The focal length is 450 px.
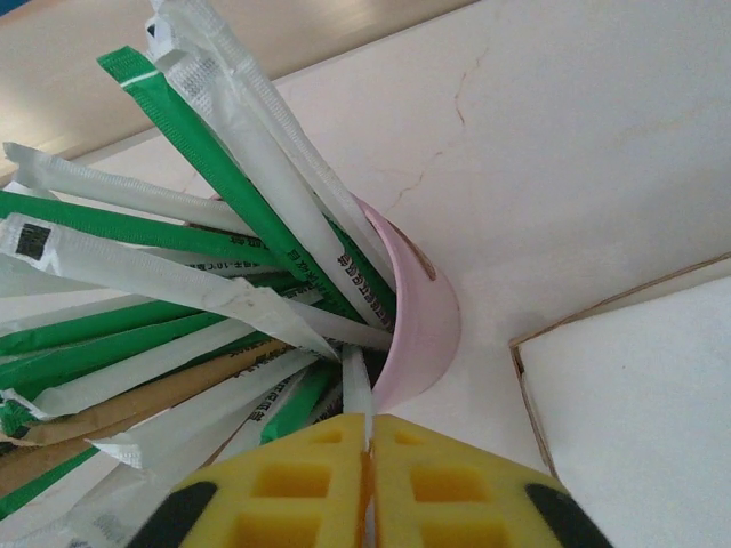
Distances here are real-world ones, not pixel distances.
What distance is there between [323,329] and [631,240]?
0.209 m

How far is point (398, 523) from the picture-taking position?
0.180 feet

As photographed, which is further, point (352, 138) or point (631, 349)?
point (352, 138)

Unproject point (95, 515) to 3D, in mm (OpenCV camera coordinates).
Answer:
(-67, 60, 110)

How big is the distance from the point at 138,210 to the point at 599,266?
0.246 metres

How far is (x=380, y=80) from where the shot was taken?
328 millimetres

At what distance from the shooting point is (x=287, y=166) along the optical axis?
0.125 m

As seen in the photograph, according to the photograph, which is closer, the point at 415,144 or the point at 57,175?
the point at 57,175

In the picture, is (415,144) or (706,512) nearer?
(706,512)

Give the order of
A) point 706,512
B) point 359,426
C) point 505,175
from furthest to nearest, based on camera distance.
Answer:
point 505,175
point 706,512
point 359,426

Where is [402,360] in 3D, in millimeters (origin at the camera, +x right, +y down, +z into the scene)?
(14, 30, 157)

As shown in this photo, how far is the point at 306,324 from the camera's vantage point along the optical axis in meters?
0.140

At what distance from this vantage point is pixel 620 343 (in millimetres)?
233

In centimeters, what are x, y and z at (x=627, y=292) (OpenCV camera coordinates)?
(14.2, 1.0, 23.9)

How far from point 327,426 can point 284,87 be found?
328 millimetres

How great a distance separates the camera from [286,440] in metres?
0.078

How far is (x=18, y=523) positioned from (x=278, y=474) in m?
0.464

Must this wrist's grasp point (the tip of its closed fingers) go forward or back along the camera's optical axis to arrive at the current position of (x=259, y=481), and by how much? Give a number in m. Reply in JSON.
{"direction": "back", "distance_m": 0.028}

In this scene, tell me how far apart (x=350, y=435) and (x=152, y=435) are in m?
0.061

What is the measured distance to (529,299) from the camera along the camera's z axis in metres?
0.277

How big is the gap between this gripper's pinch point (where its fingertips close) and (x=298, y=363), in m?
0.066

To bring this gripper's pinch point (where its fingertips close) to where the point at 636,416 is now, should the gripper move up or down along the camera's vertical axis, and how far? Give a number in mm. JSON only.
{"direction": "down", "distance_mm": 40}

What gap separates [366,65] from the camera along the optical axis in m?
0.333

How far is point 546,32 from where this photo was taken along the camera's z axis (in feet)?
0.965

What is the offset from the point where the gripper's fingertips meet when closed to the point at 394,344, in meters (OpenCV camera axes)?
(0.009, -0.011, 0.050)

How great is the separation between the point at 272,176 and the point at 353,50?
0.863ft

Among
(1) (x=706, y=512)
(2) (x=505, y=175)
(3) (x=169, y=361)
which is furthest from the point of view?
(2) (x=505, y=175)
